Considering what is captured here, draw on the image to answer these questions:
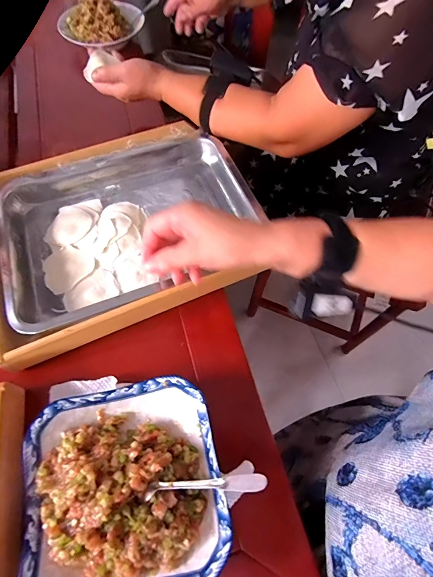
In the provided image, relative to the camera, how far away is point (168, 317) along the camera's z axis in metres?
0.408

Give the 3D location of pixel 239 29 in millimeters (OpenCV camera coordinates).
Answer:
(93, -1027, 1289)

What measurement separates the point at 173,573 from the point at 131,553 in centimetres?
4.7

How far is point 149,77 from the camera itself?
502mm

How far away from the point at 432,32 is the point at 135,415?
527 millimetres

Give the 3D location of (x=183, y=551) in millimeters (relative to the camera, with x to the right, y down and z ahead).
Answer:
(-28, 231, 265)

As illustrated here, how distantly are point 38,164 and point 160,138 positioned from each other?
192 millimetres

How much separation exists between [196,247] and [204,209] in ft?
0.121

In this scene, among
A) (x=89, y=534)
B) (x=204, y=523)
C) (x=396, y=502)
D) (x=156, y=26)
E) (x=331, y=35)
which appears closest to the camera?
(x=396, y=502)

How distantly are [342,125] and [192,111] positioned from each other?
0.776ft

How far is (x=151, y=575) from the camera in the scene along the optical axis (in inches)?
10.52

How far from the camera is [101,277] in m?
0.429

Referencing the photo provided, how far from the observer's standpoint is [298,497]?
1.209 ft

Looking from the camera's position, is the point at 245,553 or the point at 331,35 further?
the point at 331,35

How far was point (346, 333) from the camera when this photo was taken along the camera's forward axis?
40.29 inches

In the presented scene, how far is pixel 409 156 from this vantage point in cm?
56.0

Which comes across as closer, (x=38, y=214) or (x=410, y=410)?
(x=410, y=410)

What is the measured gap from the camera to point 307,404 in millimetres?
1079

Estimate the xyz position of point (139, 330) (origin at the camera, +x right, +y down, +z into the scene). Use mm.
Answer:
(-99, 55, 400)

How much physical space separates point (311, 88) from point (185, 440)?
1.517ft

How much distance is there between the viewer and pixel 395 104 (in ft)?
1.330

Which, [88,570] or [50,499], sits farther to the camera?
[50,499]

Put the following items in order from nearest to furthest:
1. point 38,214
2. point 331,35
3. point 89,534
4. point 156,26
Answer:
1. point 89,534
2. point 331,35
3. point 38,214
4. point 156,26
